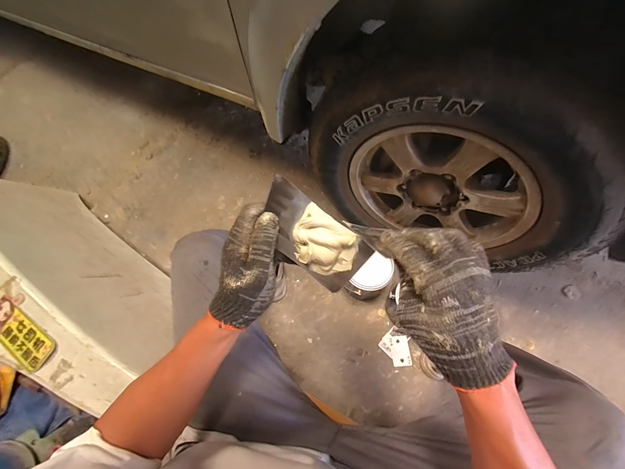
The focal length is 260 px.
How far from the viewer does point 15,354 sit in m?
0.464

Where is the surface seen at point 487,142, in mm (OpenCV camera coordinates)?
(310, -163, 468)

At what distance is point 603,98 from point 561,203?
19.2 cm

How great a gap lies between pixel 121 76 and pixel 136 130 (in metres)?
0.266

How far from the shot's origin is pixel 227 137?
1157mm

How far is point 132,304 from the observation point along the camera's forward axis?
0.628 m

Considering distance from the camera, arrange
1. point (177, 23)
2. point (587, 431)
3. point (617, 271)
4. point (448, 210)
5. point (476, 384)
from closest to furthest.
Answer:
point (476, 384) < point (587, 431) < point (448, 210) < point (617, 271) < point (177, 23)

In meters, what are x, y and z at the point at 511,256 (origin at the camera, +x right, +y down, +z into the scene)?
(0.496, 0.055, 0.659)

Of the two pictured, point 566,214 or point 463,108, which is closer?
point 463,108

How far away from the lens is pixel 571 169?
42.0cm

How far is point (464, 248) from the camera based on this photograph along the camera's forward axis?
0.248m

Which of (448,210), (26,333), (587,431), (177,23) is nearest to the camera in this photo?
(587,431)

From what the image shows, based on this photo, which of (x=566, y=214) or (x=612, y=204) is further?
(x=566, y=214)

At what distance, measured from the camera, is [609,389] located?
2.477ft

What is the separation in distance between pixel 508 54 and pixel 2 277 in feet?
3.021

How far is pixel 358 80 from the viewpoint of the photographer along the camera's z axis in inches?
19.39

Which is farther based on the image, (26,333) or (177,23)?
(177,23)

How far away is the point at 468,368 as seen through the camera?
223 mm

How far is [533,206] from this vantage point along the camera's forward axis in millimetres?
526

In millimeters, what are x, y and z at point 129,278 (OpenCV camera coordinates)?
(-501, 121, 722)

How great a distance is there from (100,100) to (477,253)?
1607 millimetres

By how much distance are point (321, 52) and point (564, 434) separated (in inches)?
35.58

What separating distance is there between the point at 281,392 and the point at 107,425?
8.83 inches
